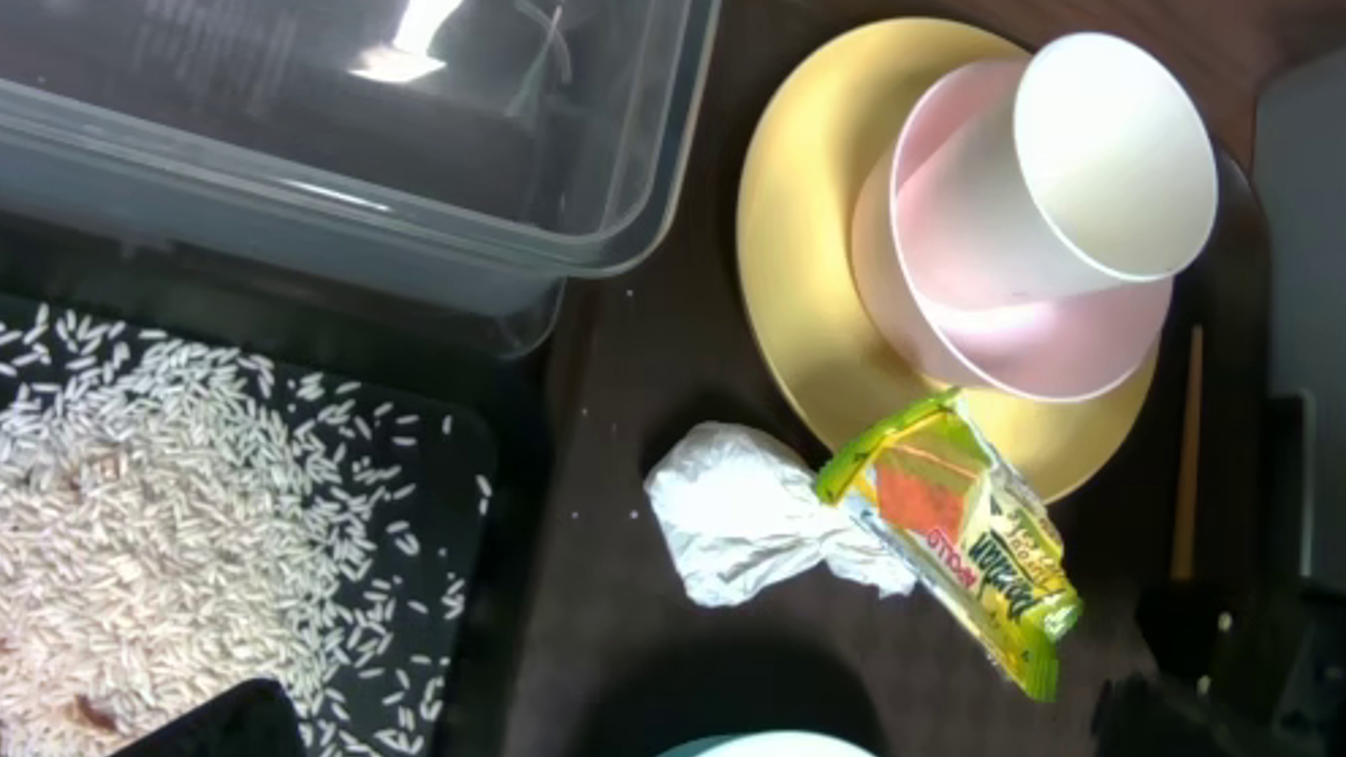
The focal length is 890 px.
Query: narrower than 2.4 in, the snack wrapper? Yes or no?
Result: Yes
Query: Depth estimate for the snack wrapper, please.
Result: Approximately 11.0 in
